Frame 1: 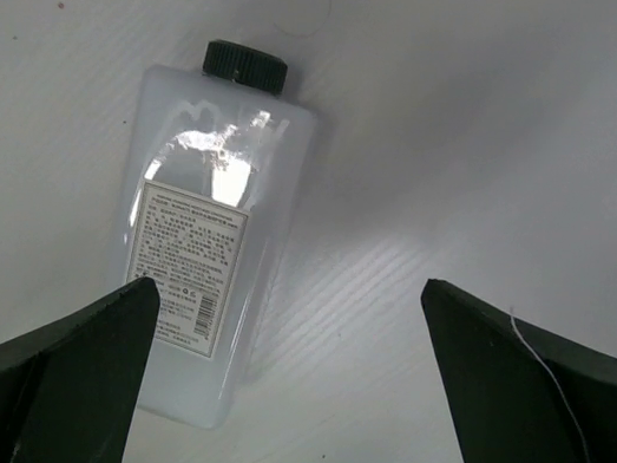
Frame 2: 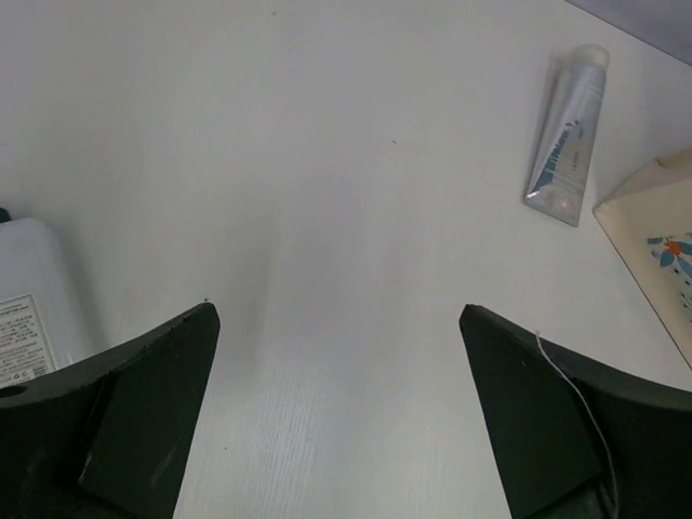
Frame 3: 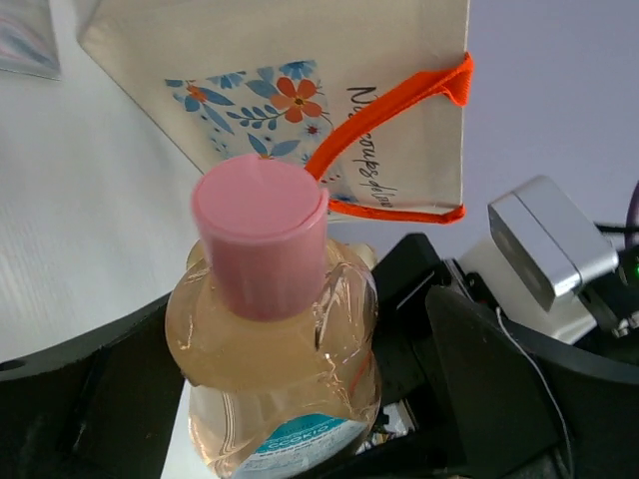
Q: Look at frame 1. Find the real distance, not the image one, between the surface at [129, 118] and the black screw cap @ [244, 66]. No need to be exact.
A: around 8 centimetres
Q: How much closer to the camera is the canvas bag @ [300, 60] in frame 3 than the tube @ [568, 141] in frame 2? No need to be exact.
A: 17 centimetres
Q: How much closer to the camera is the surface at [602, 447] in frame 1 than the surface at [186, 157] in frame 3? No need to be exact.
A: 32 centimetres
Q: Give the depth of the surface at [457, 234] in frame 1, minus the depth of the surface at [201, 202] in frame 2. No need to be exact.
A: -10 centimetres
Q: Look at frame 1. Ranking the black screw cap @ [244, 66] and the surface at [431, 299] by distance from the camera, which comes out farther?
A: the black screw cap @ [244, 66]
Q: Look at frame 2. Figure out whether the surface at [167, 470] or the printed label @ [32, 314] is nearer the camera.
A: the surface at [167, 470]
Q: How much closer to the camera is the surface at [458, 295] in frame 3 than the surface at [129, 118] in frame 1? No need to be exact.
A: 11 centimetres
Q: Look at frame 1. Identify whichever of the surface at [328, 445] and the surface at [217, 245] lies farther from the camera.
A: the surface at [328, 445]
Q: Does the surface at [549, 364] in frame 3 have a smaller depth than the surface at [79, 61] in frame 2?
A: yes
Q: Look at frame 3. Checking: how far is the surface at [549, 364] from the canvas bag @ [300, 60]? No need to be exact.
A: around 26 centimetres
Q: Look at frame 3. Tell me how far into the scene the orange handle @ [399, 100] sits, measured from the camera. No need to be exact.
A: around 26 centimetres
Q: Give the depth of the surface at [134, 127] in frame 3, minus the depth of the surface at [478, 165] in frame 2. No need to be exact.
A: -11 centimetres
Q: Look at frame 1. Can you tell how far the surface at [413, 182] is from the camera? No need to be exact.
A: around 23 centimetres
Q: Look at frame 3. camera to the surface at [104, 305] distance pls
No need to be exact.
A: around 29 centimetres
